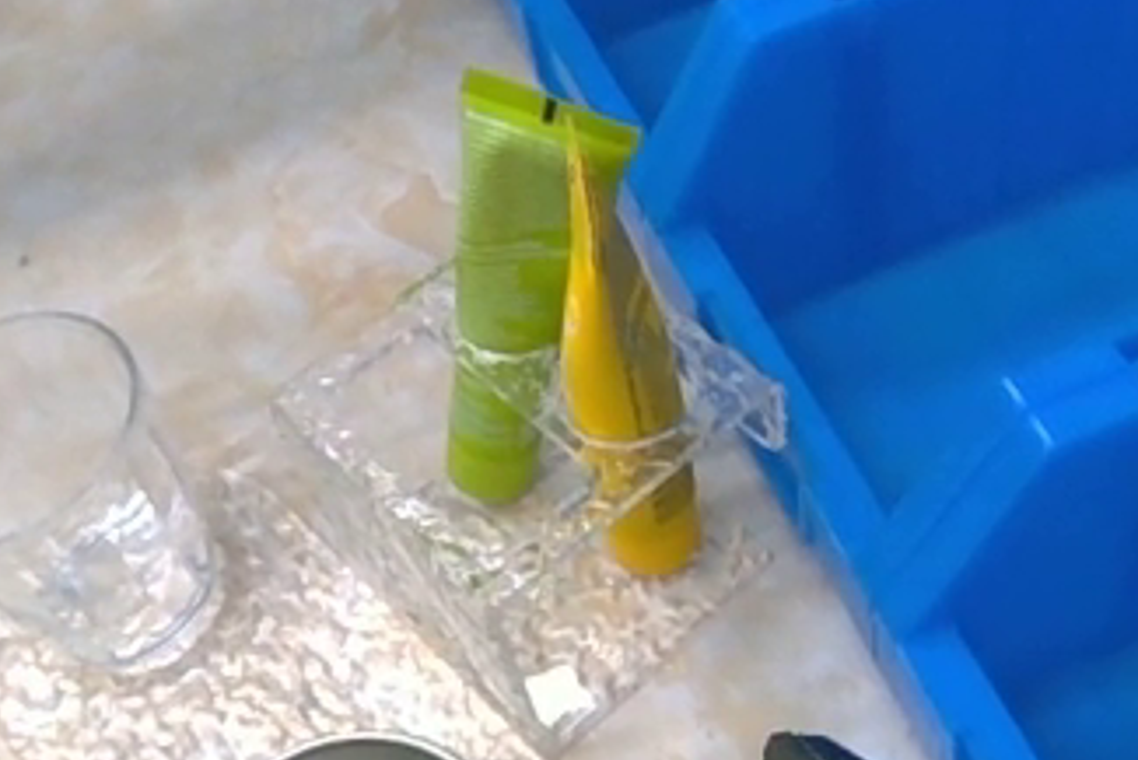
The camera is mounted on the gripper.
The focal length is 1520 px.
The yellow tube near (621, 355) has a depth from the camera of 37cm.
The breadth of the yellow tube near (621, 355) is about 3cm.
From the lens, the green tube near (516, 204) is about 38cm away.
